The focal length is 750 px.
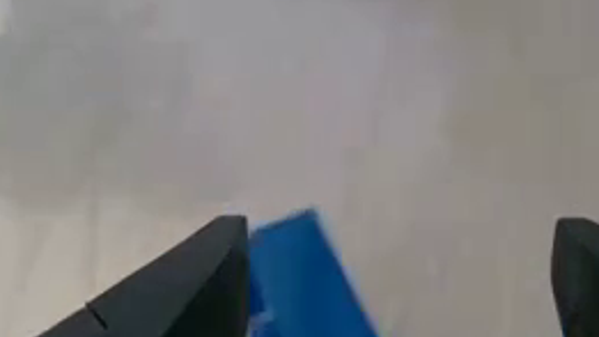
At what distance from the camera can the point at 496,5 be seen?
25.2cm

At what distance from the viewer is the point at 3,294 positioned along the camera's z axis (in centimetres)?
18.2

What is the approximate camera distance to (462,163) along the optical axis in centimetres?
22.1

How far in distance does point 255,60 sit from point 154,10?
0.04 m

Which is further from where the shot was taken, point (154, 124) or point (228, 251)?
point (154, 124)

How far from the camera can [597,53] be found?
0.817 ft

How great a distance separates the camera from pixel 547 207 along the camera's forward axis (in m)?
0.22

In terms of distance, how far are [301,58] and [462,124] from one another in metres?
0.05

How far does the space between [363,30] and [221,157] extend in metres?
0.07

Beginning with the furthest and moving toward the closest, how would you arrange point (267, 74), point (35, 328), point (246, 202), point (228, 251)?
1. point (267, 74)
2. point (246, 202)
3. point (35, 328)
4. point (228, 251)

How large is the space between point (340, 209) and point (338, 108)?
0.109 ft

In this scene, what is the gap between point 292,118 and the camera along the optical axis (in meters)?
0.22

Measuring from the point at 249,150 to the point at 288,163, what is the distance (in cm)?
1.2

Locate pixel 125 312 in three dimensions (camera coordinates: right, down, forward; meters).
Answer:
(-0.018, 0.014, 0.076)

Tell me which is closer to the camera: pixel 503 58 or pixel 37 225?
pixel 37 225

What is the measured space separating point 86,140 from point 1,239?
34 mm

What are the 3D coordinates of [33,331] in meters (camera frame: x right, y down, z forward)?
(-0.063, 0.038, 0.180)

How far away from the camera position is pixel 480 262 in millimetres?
206

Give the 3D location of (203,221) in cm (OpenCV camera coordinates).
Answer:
(-2.6, 1.4, 19.9)

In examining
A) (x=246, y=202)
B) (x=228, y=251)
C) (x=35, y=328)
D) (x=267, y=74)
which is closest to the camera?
(x=228, y=251)

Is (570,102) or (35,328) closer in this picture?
(35,328)

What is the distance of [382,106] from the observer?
0.23m

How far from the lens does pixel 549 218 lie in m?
0.22
